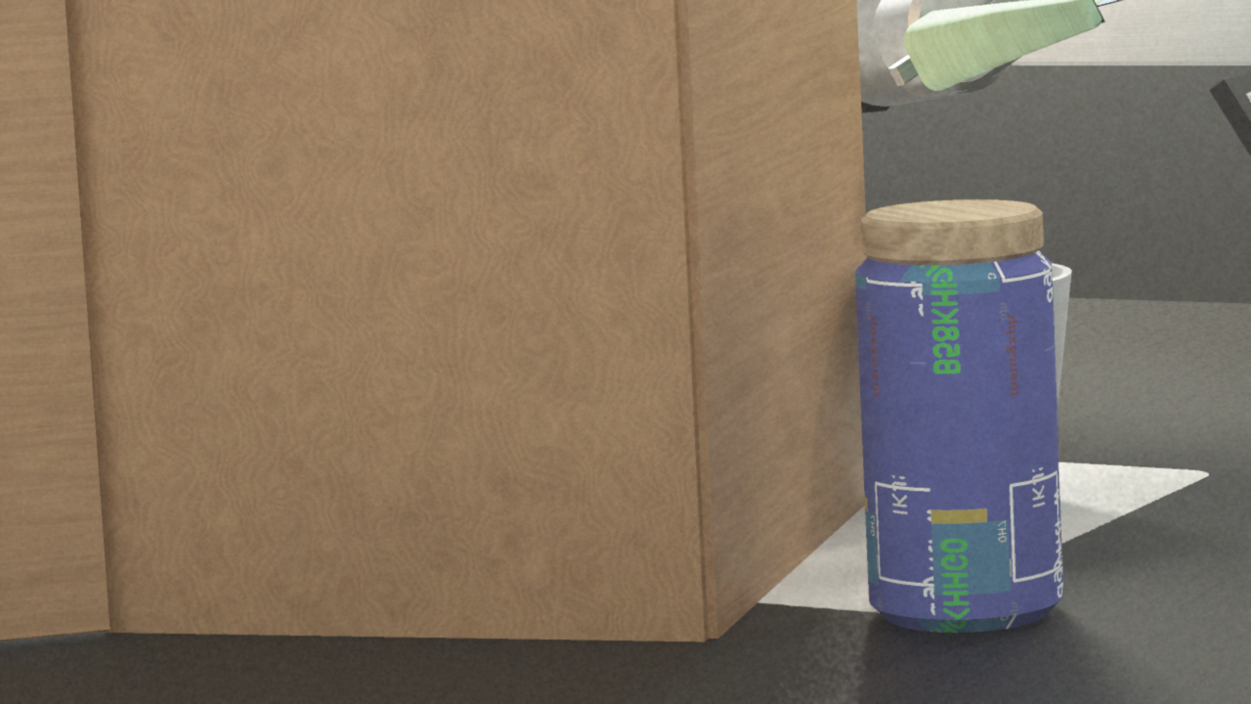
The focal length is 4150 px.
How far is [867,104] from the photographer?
77.12 inches

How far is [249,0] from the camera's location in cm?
146.6

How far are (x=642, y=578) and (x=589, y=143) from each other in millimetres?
155

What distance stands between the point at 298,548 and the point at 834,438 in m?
0.246

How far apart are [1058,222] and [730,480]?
802 millimetres

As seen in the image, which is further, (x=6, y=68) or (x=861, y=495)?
(x=861, y=495)

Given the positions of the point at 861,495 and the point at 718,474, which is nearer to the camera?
the point at 718,474

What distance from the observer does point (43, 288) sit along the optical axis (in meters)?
1.490

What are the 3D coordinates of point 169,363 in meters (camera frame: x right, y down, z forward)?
(-0.164, 0.004, 1.498)

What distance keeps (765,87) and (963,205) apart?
102 millimetres

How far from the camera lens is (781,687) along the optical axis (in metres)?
1.388

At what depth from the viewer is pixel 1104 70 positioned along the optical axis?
7.286 feet

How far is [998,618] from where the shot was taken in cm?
144.8

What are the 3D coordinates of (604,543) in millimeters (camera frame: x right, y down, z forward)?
(-7, 67, 1463)

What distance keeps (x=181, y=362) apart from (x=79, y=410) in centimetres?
4.1

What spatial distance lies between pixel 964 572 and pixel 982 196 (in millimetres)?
845

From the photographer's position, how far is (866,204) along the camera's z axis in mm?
2306

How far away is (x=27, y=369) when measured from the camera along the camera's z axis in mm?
1493

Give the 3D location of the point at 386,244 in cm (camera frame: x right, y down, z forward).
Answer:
(-8.4, -3.8, 146.7)

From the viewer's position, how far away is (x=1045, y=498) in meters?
1.453

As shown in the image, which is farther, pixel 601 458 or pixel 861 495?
pixel 861 495
